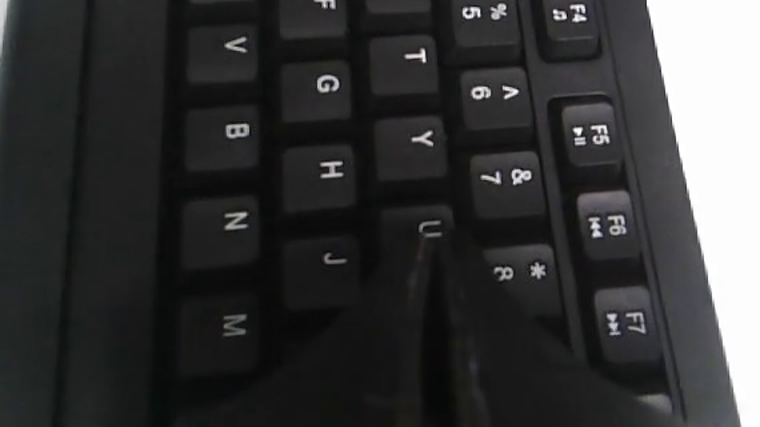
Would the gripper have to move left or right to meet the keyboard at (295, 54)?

Left, judging by the image.

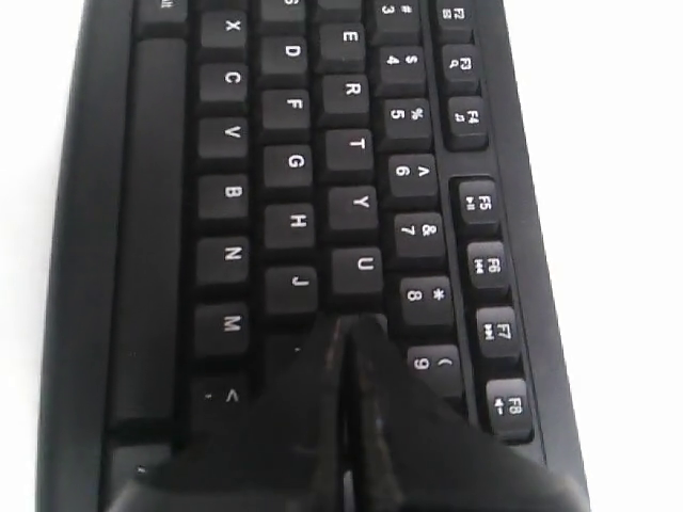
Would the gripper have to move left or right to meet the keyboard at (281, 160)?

Left, judging by the image.

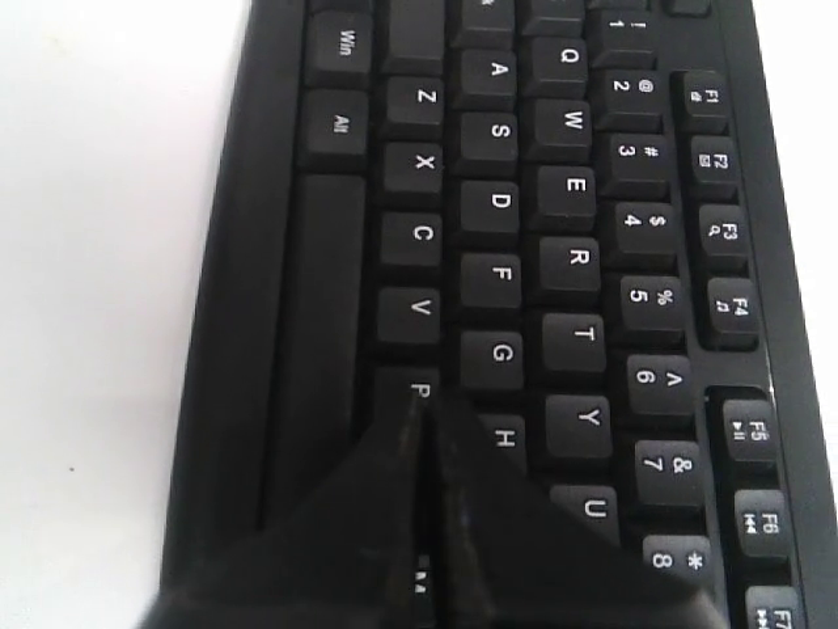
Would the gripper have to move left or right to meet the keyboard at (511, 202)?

Right, judging by the image.

